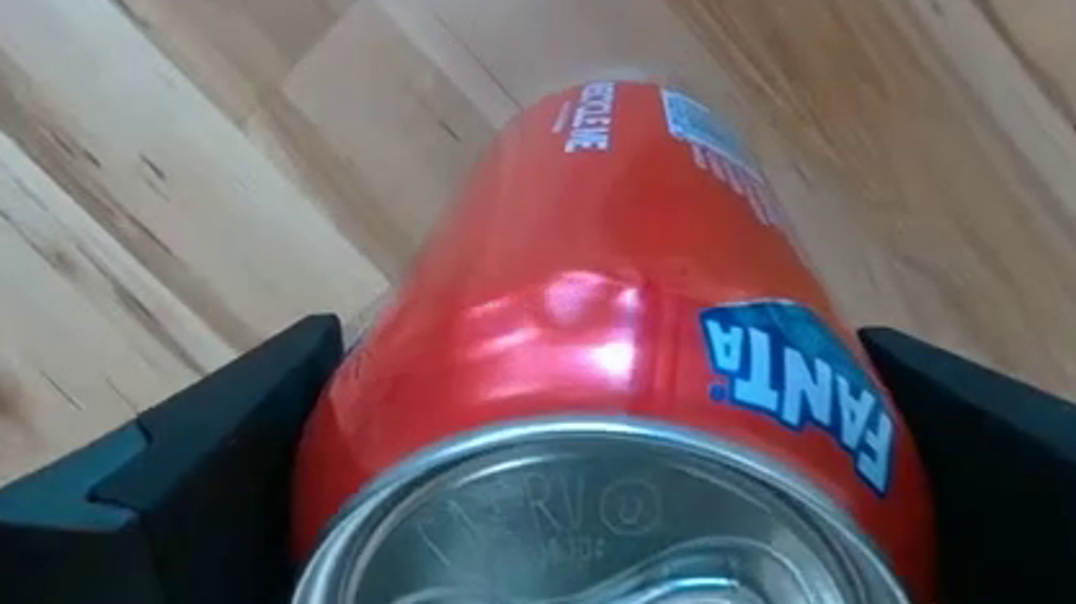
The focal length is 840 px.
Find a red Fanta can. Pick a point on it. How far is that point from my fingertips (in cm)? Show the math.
Where the fingertips would meet: at (620, 360), depth ≈ 10.9 cm
Red Fanta can: at (612, 496), depth ≈ 6.5 cm
Forward = object depth - fingertip depth = 6.5 - 10.9 = -4.4 cm
Right of the fingertips ≈ -0.5 cm
Down from the fingertips ≈ 0.3 cm
Straight-line distance = sqrt(forward^2 + right^2 + down^2) = sqrt((-4.4)^2 + (-0.5)^2 + 0.3^2) = 4.4 cm
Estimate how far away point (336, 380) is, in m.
0.081
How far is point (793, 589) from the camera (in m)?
0.067
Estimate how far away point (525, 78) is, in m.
0.177
